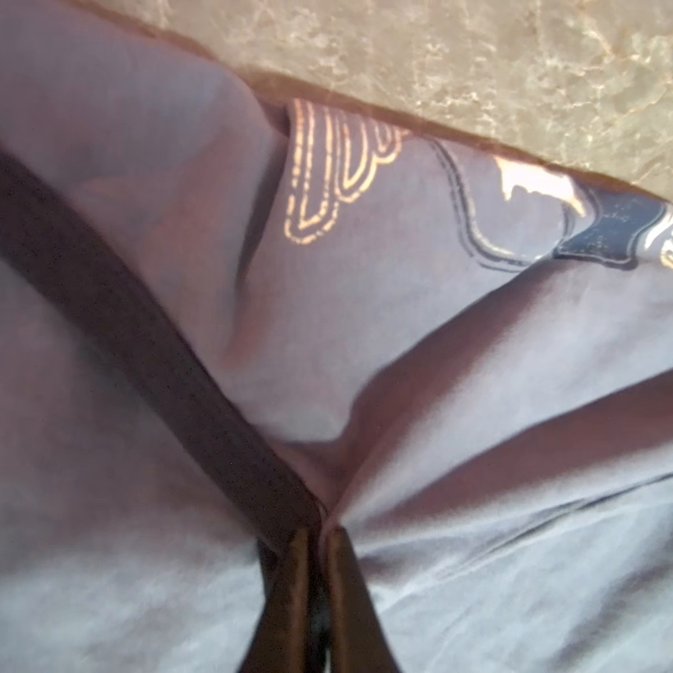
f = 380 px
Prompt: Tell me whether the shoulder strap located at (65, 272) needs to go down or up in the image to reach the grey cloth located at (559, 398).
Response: down

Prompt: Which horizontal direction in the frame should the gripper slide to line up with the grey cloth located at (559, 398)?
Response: right

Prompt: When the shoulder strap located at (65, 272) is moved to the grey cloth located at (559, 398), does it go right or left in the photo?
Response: right

